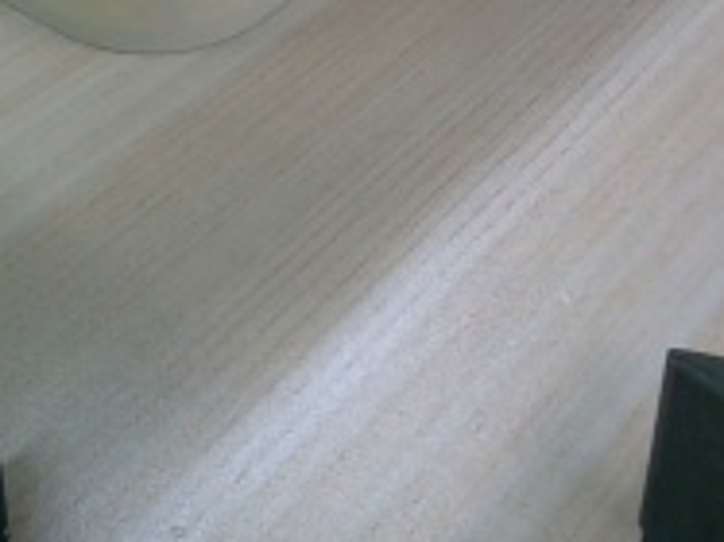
dist the point at (x=21, y=261) to the point at (x=265, y=296) in centimeters? Just the number.
4
I'd like the distance from the camera to the point at (x=265, y=296). Give it in centimeters. Just the number.
12
Is it the point at (x=427, y=284) or the point at (x=605, y=118) that's farther from the camera?
point at (x=605, y=118)
